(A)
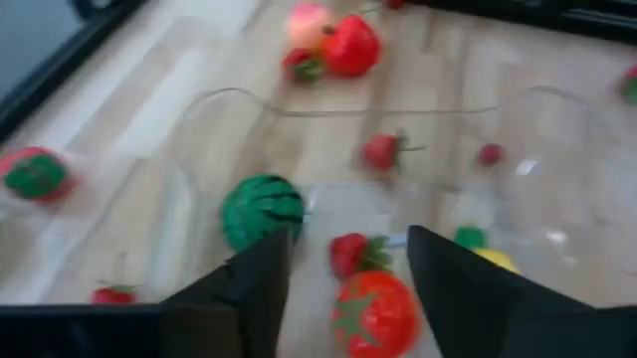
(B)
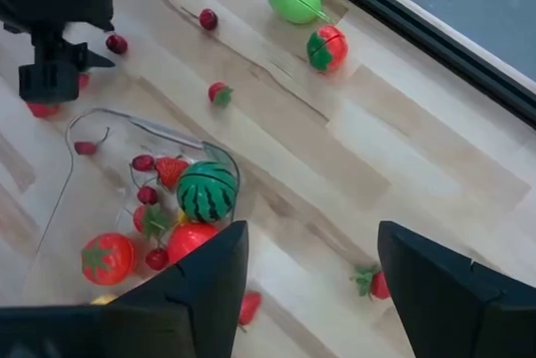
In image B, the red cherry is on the left.
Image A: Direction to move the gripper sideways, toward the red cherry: right.
